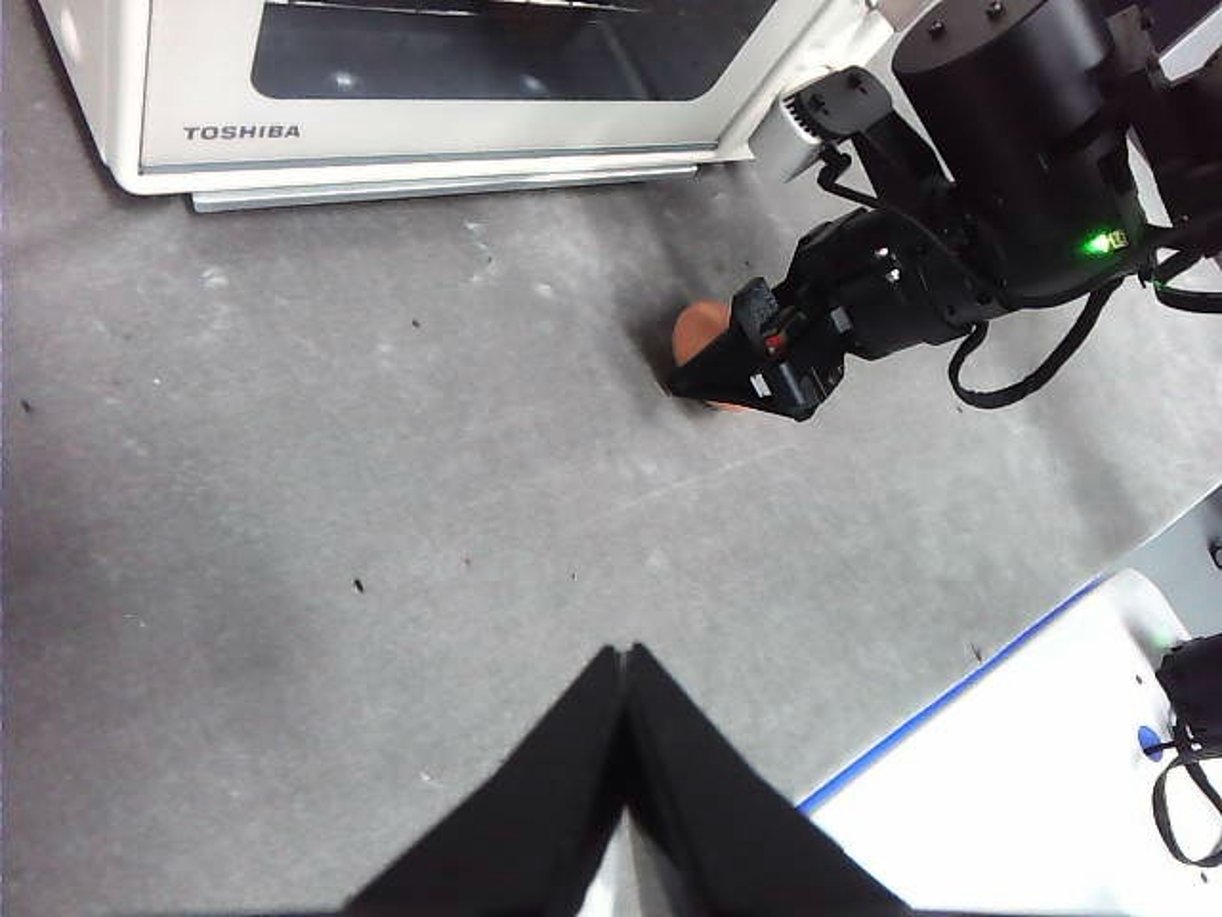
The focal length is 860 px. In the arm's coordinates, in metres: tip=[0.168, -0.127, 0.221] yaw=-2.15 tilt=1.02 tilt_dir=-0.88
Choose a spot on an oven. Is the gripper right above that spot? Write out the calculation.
Oven: pixel (440, 96)
Where the gripper would land: (353, 877)
Offset right in the picture: about -0.028 m (measured parallel to the ground, though from here the point appears right of the landing spot)
Offset up in the picture: about 0.268 m
Picture right, in the arm's axes = (cos(yaw), sin(yaw)) = (cos(-2.15), sin(-2.15)) = (-0.547, -0.837)
Picture up, in the arm's axes = (-sin(yaw), cos(yaw)) = (0.837, -0.547)
Move = offset right * picture right + offset up * picture up = -0.028 * (-0.547, -0.837) + 0.268 * (0.837, -0.547) = (0.240, -0.123) m
Goal = tip + move = (0.168, -0.127) + (0.240, -0.123) = (0.408, -0.250) m
Length of the move = sqrt(0.240^2 + (-0.123)^2) = 0.270 m
Lined up (within 0.02 m)? 0.270 >= 0.02, so no
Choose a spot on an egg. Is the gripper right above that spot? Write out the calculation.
Egg: pixel (699, 337)
Where the gripper would land: (353, 877)
Offset right in the picture: about 0.121 m
Offset up in the picture: about 0.246 m
Picture right, in the arm's axes = (cos(yaw), sin(yaw)) = (cos(-2.15), sin(-2.15)) = (-0.547, -0.837)
Picture up, in the arm's axes = (-sin(yaw), cos(yaw)) = (0.837, -0.547)
Move = offset right * picture right + offset up * picture up = 0.121 * (-0.547, -0.837) + 0.246 * (0.837, -0.547) = (0.140, -0.236) m
Goal = tip + move = (0.168, -0.127) + (0.140, -0.236) = (0.308, -0.363) m
Length of the move = sqrt(0.140^2 + (-0.236)^2) = 0.274 m
Lined up (within 0.02 m)? 0.274 >= 0.02, so no
